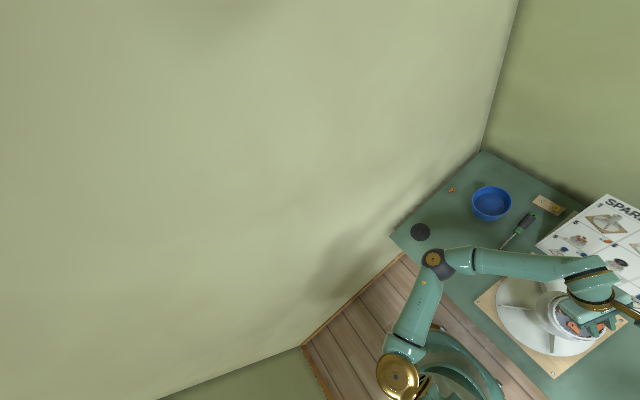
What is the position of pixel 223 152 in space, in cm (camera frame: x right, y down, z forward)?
(-15.7, -7.7, 38.4)

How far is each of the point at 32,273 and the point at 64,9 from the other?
1.167 ft

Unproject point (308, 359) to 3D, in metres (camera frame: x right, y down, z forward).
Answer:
(-0.085, 1.179, 1.740)

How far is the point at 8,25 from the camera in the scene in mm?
196

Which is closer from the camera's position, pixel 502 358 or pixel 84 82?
pixel 84 82

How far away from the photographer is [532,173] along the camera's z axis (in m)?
0.992

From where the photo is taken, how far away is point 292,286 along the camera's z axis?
0.934m

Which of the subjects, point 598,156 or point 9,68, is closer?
point 9,68

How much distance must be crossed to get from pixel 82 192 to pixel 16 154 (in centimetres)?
7.0

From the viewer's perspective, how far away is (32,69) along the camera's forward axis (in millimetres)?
218

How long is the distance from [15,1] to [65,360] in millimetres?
641

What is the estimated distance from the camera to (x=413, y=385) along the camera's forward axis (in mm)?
568

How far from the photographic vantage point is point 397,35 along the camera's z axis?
429mm

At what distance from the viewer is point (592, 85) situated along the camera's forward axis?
58.0cm

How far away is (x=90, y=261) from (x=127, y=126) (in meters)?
0.246

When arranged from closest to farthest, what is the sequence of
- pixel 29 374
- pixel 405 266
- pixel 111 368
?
pixel 29 374, pixel 111 368, pixel 405 266

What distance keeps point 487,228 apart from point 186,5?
1.164 metres

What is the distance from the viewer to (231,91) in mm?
330

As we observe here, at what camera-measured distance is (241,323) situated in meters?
0.885

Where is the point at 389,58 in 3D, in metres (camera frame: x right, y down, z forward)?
(0.134, -0.273, 0.453)

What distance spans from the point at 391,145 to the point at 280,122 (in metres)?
0.374

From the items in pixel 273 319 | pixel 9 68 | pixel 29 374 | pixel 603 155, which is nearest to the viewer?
pixel 9 68

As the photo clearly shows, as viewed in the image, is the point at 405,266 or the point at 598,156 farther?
the point at 405,266
